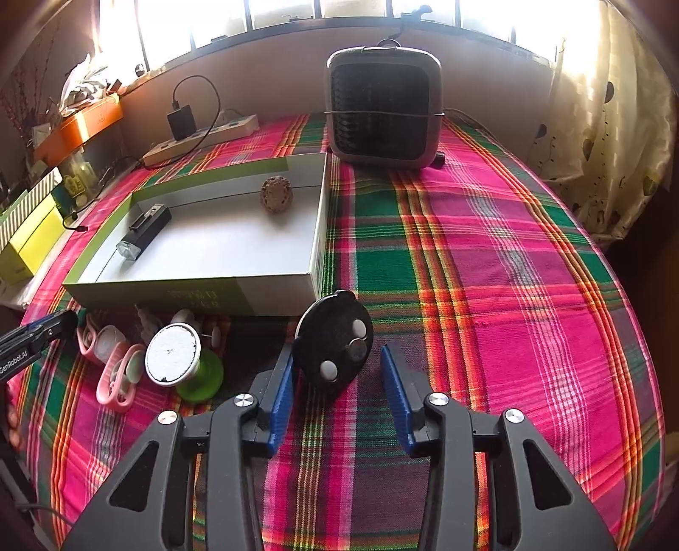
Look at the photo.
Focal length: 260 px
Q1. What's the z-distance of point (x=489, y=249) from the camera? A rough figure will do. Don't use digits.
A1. seventeen centimetres

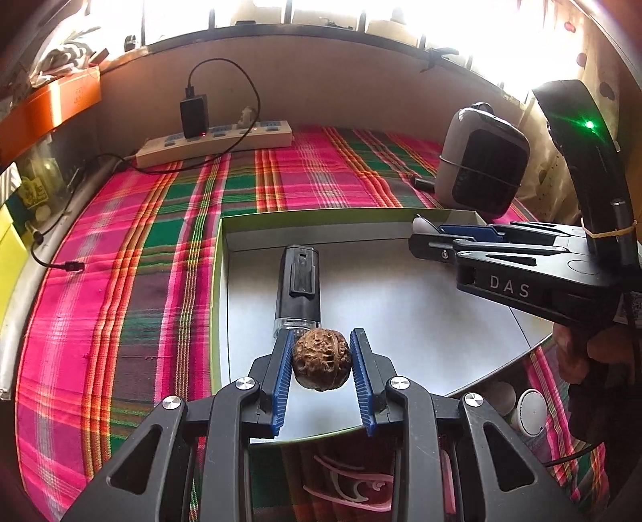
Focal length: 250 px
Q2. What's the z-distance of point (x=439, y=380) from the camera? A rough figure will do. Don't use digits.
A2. fourteen centimetres

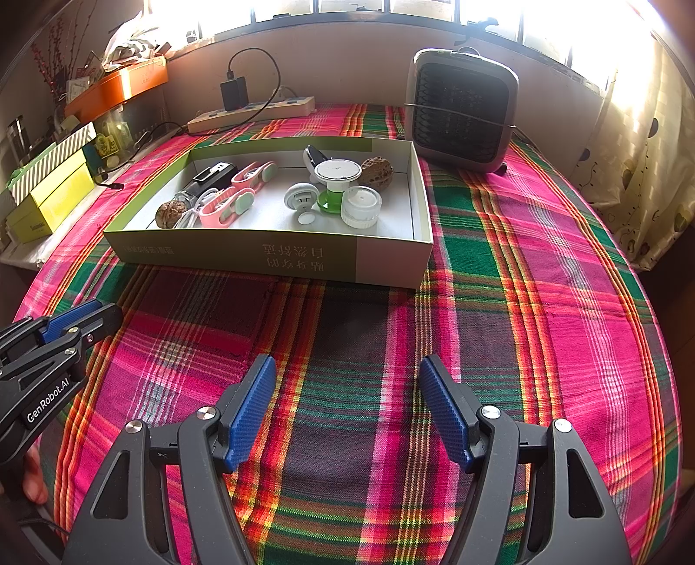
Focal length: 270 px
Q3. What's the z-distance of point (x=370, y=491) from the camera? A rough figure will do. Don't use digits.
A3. nine centimetres

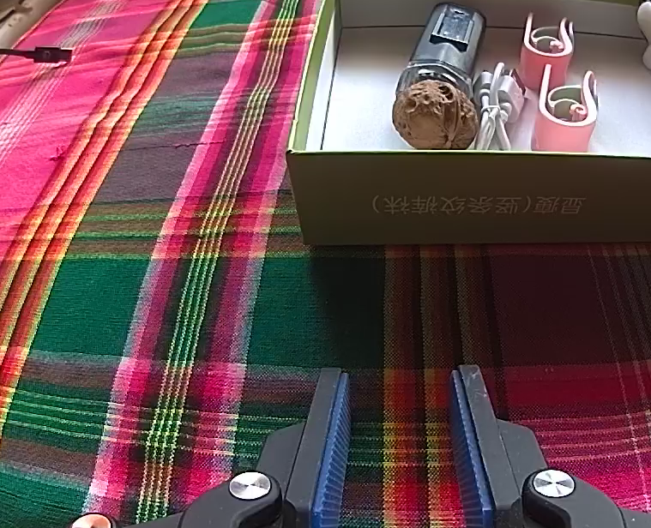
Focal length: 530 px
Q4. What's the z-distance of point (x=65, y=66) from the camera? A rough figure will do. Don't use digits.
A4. twenty-seven centimetres

